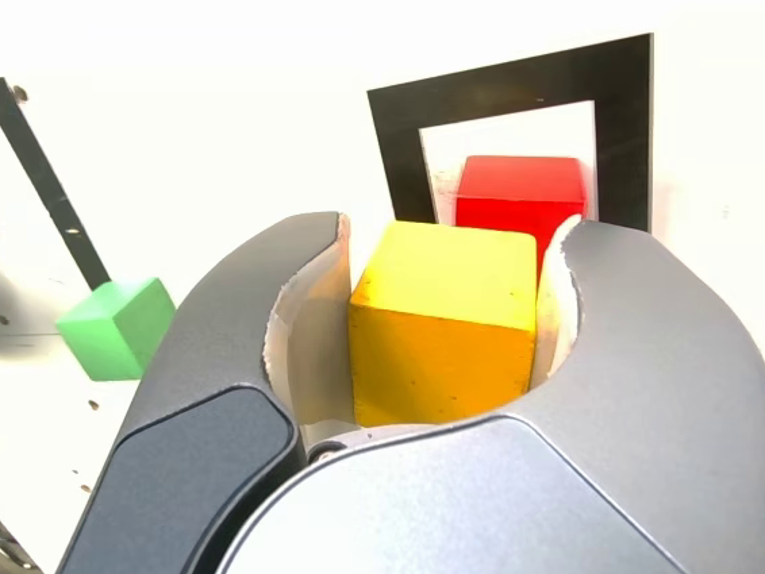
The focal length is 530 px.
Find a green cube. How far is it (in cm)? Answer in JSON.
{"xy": [115, 330], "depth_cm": 25.5}
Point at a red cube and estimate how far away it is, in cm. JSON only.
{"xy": [508, 192], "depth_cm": 17.2}
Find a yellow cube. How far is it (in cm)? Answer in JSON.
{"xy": [419, 357], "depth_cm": 10.8}
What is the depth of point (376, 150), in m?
0.213
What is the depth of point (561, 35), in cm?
17.4
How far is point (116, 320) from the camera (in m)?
0.254
